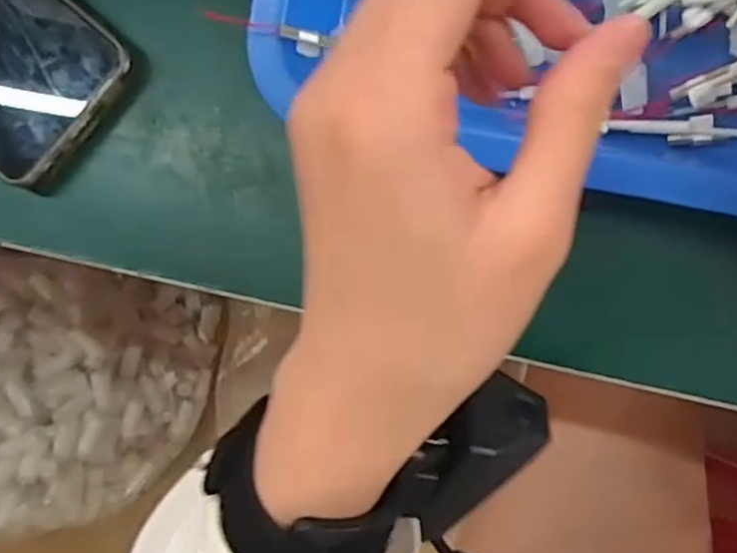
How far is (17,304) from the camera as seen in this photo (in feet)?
3.198

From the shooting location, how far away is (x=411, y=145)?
0.147 m

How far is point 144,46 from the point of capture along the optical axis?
1.125ft

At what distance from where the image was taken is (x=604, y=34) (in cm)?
16.0

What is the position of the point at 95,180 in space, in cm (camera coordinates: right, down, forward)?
(-11.4, -4.2, 34.2)

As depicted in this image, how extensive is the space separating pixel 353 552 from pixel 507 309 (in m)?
0.090

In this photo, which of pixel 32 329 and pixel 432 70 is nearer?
pixel 432 70

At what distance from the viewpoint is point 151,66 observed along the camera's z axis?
340 millimetres

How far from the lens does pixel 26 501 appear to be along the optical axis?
0.904m

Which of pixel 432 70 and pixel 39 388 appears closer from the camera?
pixel 432 70

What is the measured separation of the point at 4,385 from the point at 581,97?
2.937ft

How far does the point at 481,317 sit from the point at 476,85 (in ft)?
0.245

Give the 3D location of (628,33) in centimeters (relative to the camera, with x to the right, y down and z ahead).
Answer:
(6.1, -5.7, 16.0)

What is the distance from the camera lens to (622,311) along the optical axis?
0.285 meters

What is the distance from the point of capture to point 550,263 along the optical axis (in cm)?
16.4

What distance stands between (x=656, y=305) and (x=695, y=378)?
33mm

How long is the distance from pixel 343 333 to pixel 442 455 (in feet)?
0.230

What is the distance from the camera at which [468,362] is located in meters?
0.169

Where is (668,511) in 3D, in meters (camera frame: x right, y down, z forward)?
(0.190, 0.148, 0.432)

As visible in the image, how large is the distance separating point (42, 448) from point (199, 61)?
684mm
